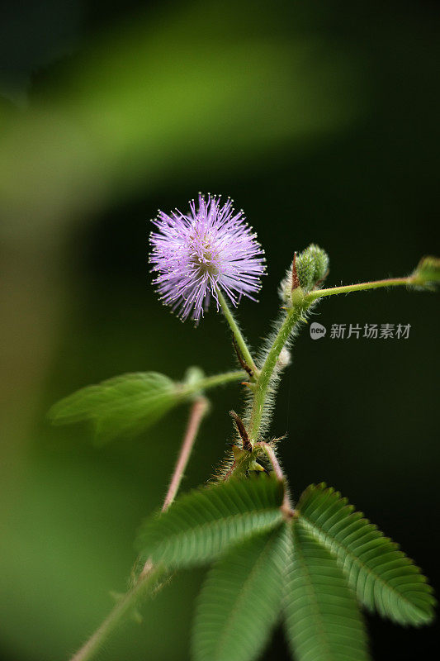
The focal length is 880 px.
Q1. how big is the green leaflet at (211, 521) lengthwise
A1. Roughly 0.9 in.

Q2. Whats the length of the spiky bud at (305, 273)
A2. I'd put the spiky bud at (305, 273) at 0.4 in.

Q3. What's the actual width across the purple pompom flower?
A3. Close to 0.8 in.

